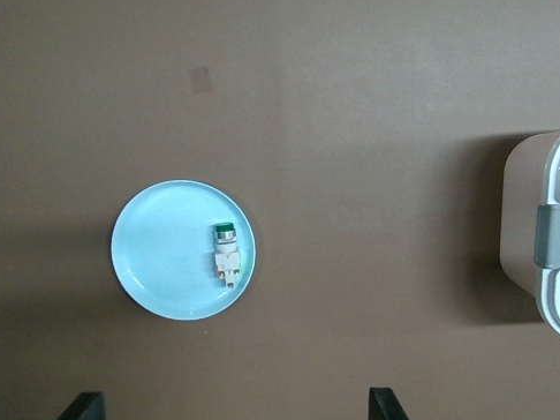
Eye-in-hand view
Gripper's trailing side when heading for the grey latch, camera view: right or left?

left

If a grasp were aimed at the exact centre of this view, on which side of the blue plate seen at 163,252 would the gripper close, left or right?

right

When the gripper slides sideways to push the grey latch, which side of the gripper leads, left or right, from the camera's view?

right

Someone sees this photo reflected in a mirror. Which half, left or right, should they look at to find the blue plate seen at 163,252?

right

